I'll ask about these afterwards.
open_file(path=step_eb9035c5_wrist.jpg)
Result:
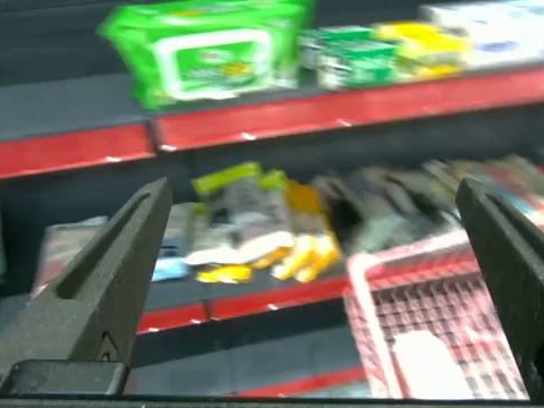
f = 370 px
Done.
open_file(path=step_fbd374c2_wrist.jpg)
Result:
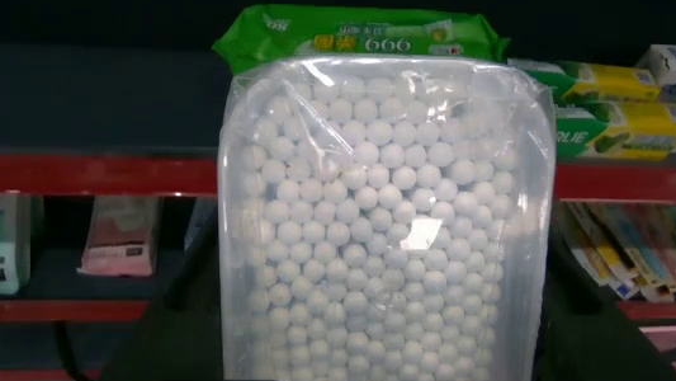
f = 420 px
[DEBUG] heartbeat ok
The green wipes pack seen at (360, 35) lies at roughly 31.3 cm from the camera.
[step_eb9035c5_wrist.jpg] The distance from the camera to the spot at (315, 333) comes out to 107.7 cm.
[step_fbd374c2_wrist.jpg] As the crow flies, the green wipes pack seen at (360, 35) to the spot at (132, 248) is 59.4 cm.
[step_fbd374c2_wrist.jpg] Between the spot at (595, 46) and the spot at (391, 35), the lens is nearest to the spot at (391, 35).
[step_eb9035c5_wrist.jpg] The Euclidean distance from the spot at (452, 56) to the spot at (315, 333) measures 83.6 cm.
